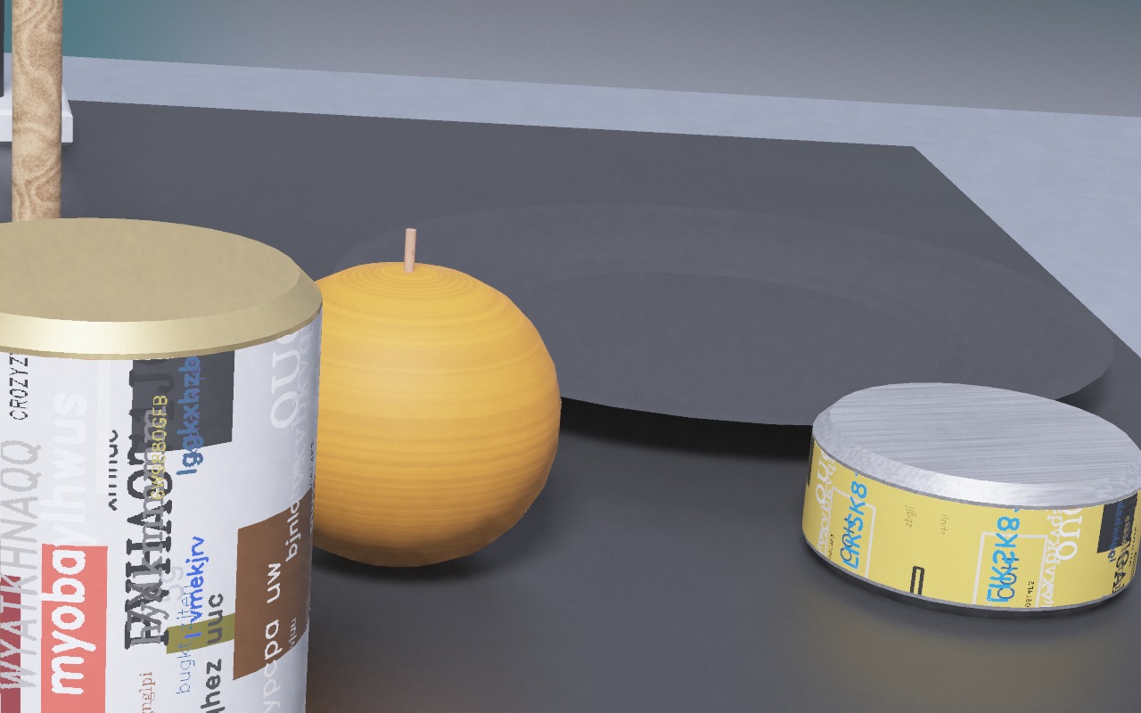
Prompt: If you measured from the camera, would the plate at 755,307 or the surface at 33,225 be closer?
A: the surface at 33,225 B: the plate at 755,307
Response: A: the surface at 33,225

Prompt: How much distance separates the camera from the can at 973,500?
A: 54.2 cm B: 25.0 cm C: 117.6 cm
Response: A: 54.2 cm

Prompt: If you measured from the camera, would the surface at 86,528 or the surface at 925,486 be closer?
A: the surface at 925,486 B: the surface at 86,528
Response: B: the surface at 86,528

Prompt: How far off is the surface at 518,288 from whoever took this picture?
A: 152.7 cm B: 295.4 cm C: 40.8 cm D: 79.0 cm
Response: D: 79.0 cm

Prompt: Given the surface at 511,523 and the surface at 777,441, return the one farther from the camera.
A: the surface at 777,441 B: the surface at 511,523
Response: A: the surface at 777,441

